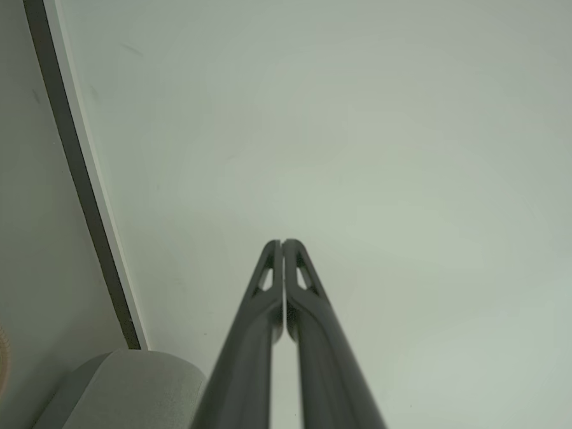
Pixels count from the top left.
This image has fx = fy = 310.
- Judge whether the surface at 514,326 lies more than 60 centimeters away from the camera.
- Yep
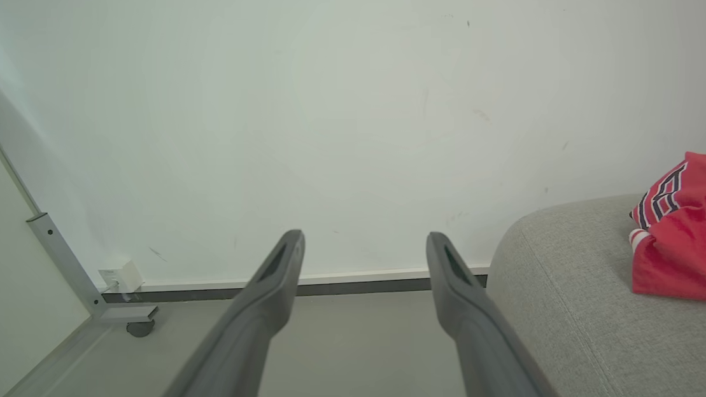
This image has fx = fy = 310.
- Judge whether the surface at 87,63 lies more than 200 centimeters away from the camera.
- Nope
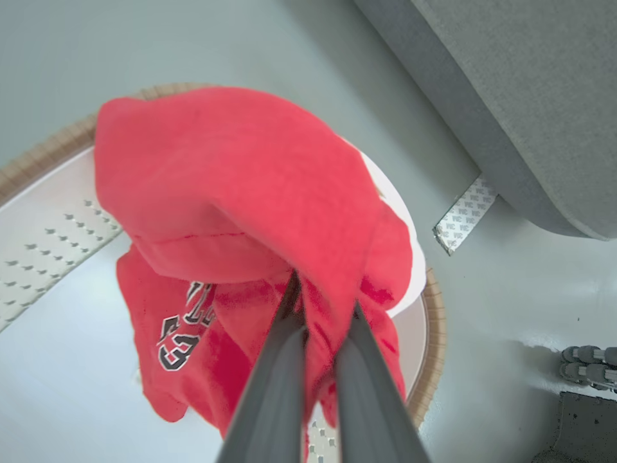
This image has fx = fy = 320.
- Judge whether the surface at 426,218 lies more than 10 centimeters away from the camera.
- Yep
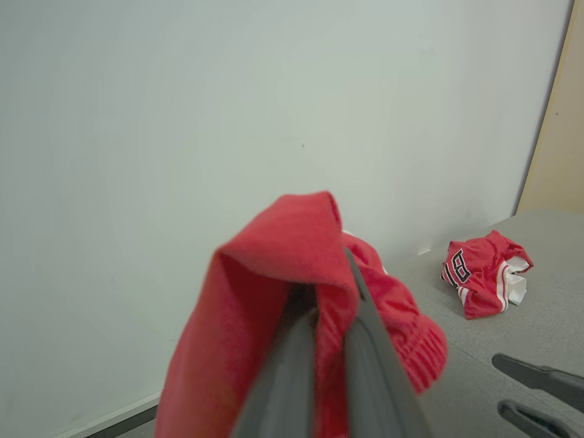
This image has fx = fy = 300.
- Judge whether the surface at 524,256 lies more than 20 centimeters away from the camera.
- Yep
